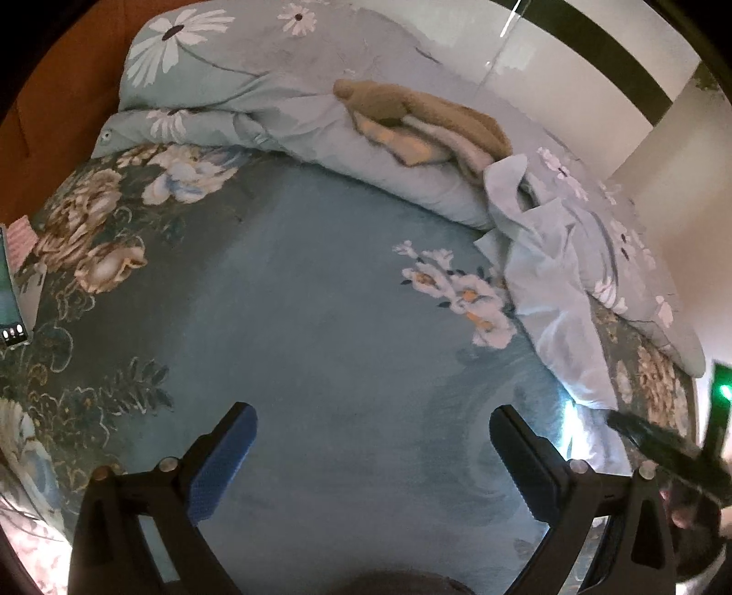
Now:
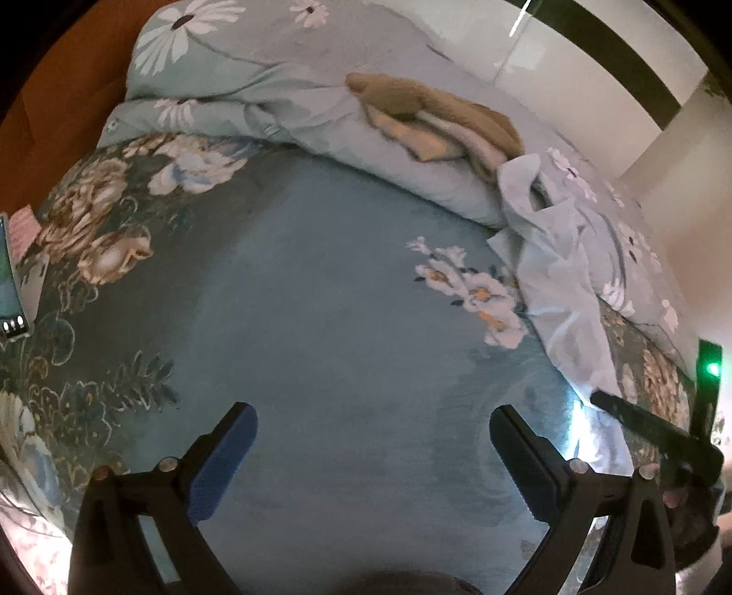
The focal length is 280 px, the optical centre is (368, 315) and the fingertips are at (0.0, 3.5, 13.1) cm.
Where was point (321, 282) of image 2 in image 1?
[311, 287]
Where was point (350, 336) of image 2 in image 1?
[340, 339]
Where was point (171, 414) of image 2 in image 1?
[166, 417]
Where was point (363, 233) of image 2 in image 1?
[350, 238]
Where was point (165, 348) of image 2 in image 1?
[162, 351]
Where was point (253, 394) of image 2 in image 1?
[250, 395]
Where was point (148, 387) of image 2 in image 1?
[143, 392]
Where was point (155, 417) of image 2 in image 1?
[151, 421]
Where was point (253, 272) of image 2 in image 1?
[246, 277]
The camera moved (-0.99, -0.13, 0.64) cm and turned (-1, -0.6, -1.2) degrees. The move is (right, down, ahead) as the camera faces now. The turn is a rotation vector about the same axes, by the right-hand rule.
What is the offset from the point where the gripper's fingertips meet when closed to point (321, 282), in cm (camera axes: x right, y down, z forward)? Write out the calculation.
In image 1: (311, 287)
Lens distortion: small
With the camera's turn undone = (311, 287) rotated by (1, 0.6, 1.2) degrees = (315, 281)
Shift in x = 315 − 321 = -6 px, too small to triangulate
Depth ≈ 28.4 cm
Right of the camera = (x − centre x) × depth / focal length = (321 − 368) × 28.4 / 280 = -4.8 cm
Down from the camera = (y − centre y) × depth / focal length = (282 − 315) × 28.4 / 280 = -3.3 cm
Offset = (right, down, depth) − fingertips = (-4.8, -3.3, 28.4) − (0.0, 3.5, 13.1) = (-4.8, -6.8, 15.3) cm
Between the fingers? no
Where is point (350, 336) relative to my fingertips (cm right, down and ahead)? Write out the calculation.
In image 1: (340, 339)
Lens distortion: small
With the camera's turn undone = (340, 339) rotated by (1, 0.6, 1.2) degrees = (343, 334)
Shift in x = 343 − 350 = -7 px, too small to triangulate
Depth ≈ 26.8 cm
Right of the camera = (x − centre x) × depth / focal length = (350 − 368) × 26.8 / 280 = -1.7 cm
Down from the camera = (y − centre y) × depth / focal length = (336 − 315) × 26.8 / 280 = 2.0 cm
Offset = (right, down, depth) − fingertips = (-1.7, 2.0, 26.8) − (0.0, 3.5, 13.1) = (-1.7, -1.5, 13.7) cm
Between the fingers? no
